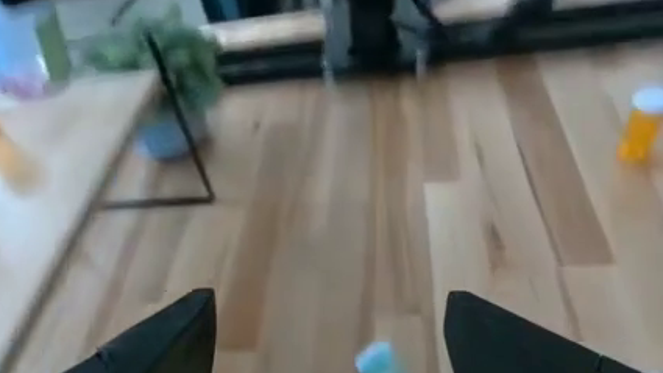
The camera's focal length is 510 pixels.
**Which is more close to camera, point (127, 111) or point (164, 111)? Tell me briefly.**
It's point (127, 111).

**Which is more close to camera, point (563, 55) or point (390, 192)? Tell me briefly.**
It's point (390, 192).

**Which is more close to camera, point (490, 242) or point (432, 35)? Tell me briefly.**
It's point (490, 242).

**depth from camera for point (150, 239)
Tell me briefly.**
It's roughly 471 millimeters from the lens.

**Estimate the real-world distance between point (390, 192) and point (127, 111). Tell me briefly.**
About 238 millimeters, straight-line.

